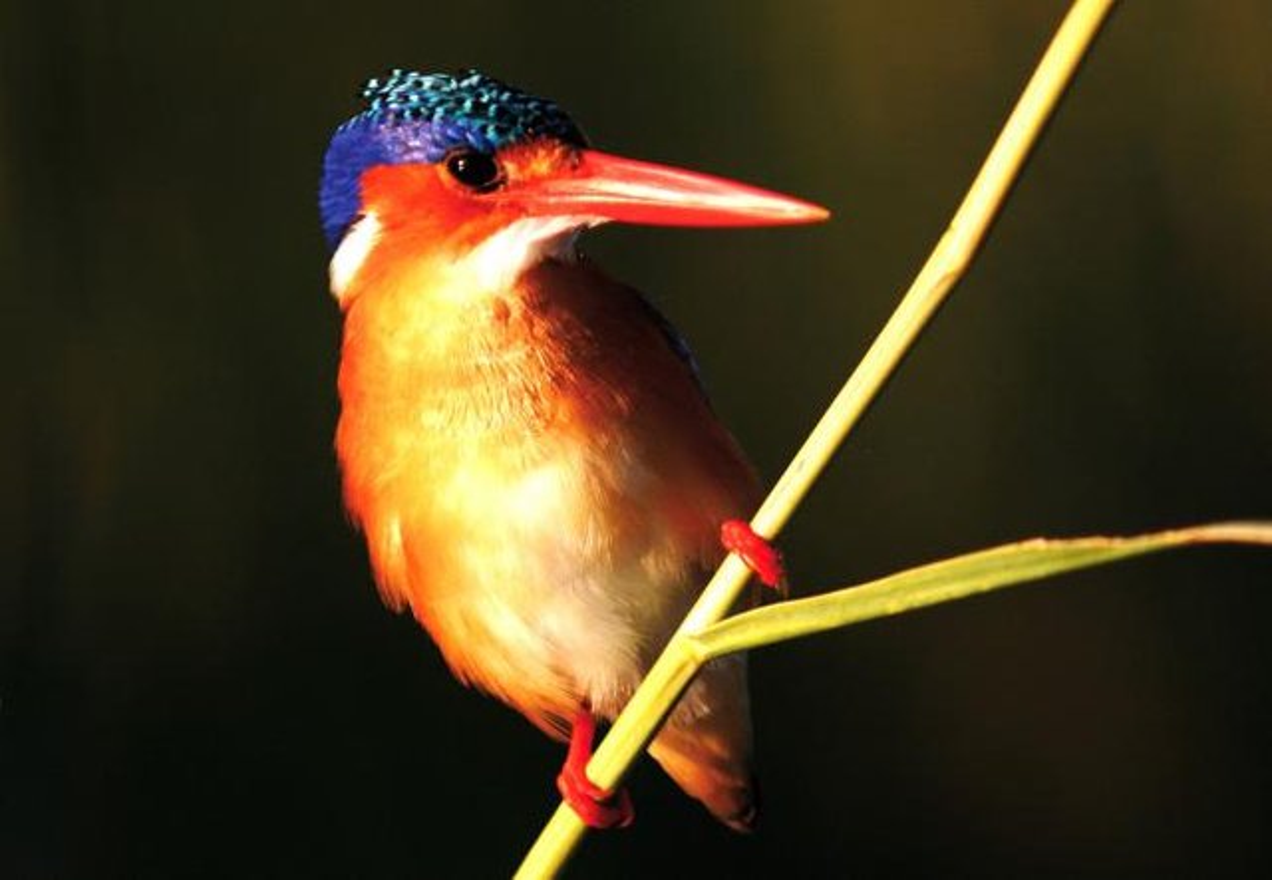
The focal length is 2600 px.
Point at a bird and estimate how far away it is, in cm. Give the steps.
Position in the image: (539, 416)
Opposite edges: (432, 76), (629, 821)
Span in the image = √((629 − 432)² + (821 − 76)²) = 771 px
Physical span ≈ 8.5 cm
Depth = focal length × physical span / span in the image = 2600 × 8.5 / 771 = 28.7 cm
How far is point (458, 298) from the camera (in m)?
0.283
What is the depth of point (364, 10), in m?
0.324
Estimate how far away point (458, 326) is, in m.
0.282
